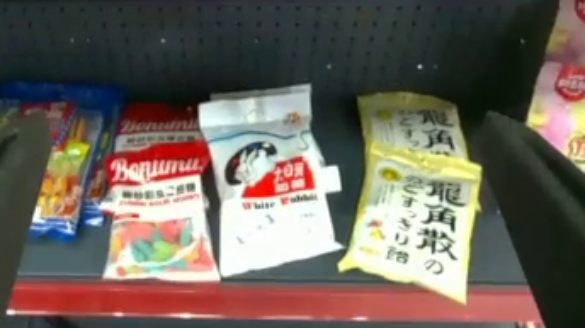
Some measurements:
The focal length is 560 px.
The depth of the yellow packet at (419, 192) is 66.2 cm.
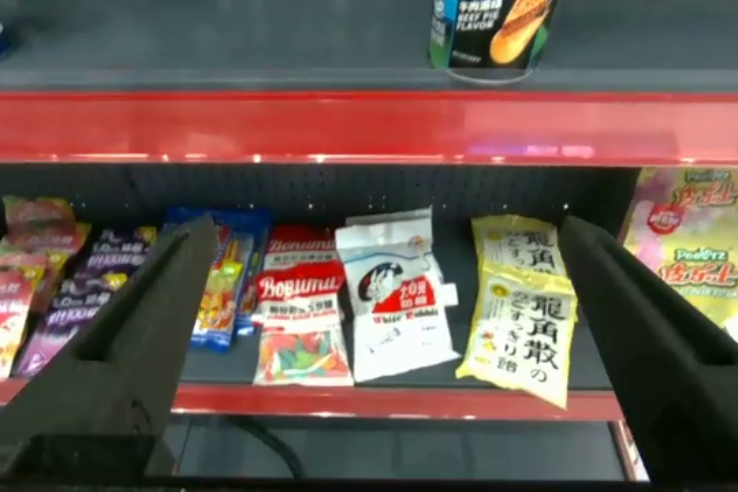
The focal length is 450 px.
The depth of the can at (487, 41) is 23.4 cm.
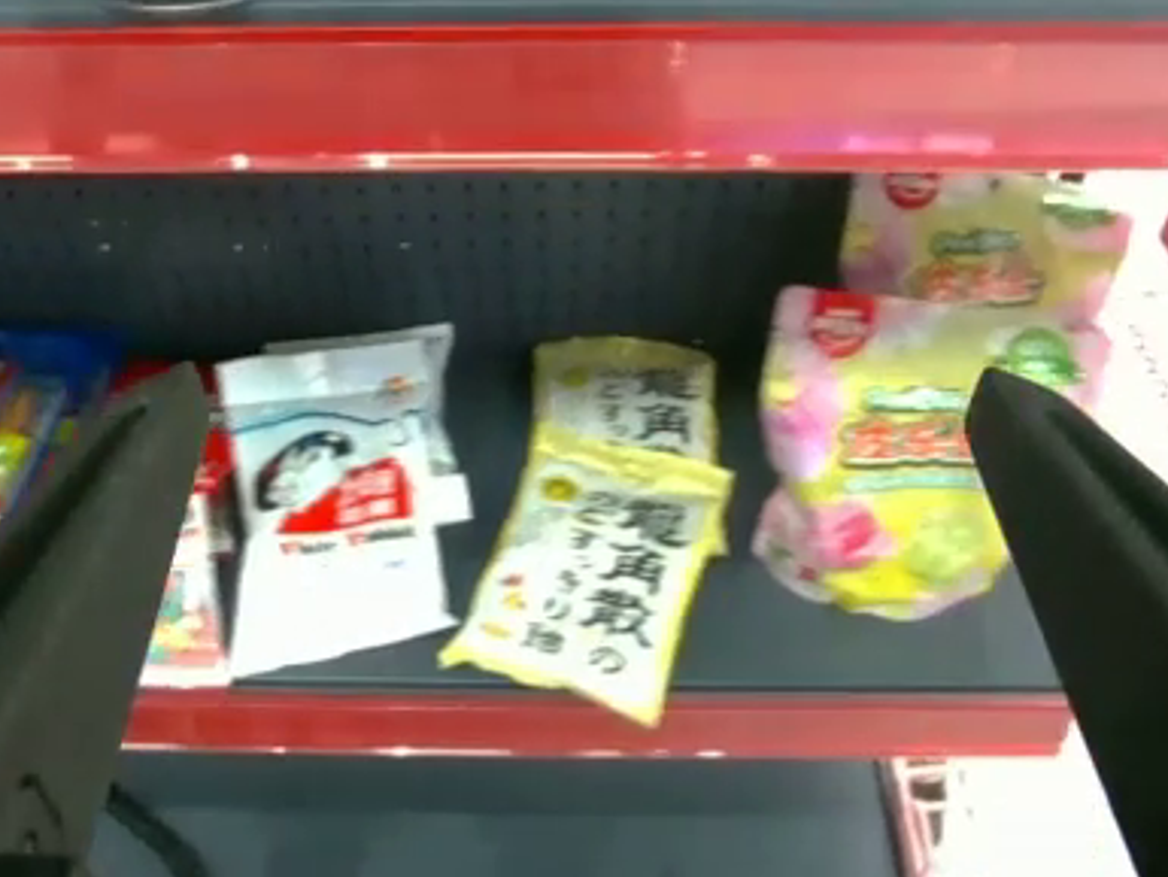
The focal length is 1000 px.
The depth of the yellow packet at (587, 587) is 61.7 cm.
